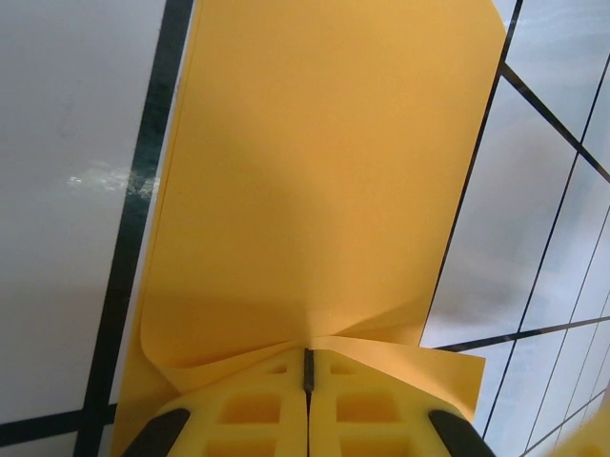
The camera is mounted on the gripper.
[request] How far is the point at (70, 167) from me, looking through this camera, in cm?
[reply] 5.3 centimetres.
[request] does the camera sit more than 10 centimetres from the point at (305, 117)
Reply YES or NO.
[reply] NO.
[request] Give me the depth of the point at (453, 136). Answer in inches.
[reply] 4.4 inches.
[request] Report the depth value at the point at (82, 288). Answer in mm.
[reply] 58 millimetres.
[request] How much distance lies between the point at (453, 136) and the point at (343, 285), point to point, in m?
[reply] 0.056 metres.
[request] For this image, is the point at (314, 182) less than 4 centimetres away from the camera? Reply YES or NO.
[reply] NO.
